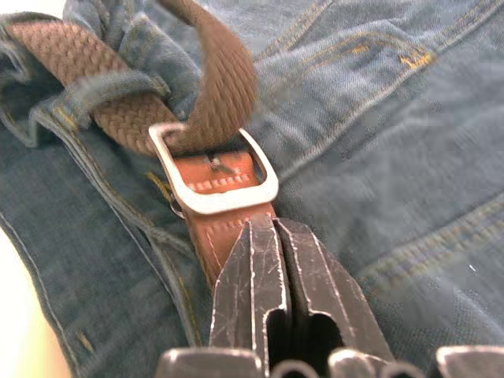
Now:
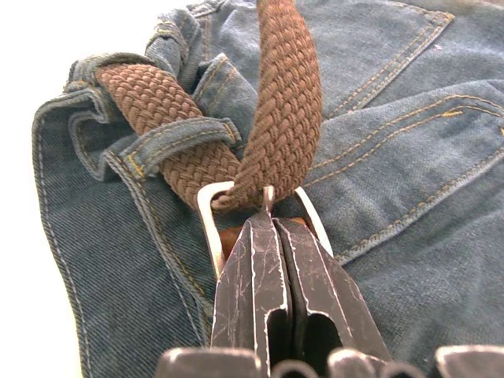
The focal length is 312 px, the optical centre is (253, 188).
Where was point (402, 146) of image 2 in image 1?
[318, 78]
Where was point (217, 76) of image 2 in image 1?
[139, 35]
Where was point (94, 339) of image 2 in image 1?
[51, 284]
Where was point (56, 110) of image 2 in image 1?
out of view
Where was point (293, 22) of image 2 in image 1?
out of view
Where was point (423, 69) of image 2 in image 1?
[335, 16]
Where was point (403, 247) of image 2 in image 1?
[326, 162]
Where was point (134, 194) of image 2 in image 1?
[71, 147]
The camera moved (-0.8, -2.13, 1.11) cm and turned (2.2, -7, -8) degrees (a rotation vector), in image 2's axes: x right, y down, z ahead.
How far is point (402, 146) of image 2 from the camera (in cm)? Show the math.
Match in image 1: (318, 78)
Lens distortion: small
Corrected for the turn = (318, 78) rotated by (-2.2, 7, 8) degrees = (372, 101)
Shift in y = 101 - 146 = -45 px
Pixels from centre = 101 - 188 = -87 px
Depth = (focal length · move down - pixels from centre · move ahead) / shift = (312 · (-2.13) - (-87) · 1.11) / (-45) = (-664.56 - (-96.57)) / (-45) = -567.99 / (-45) = 12.6 cm
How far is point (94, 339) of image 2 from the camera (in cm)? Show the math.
Match in image 1: (51, 284)
Lens distortion: small
Corrected for the turn = (51, 284) rotated by (-2.2, 7, 8) degrees = (88, 265)
Shift in y = 265 - 339 = -74 px
Pixels from centre = 265 - 188 = 77 px
Depth = (focal length · move down - pixels from centre · move ahead) / shift = (312 · (-2.13) - 77 · 1.11) / (-74) = (-664.56 - 85.47) / (-74) = -750.03 / (-74) = 10.1 cm
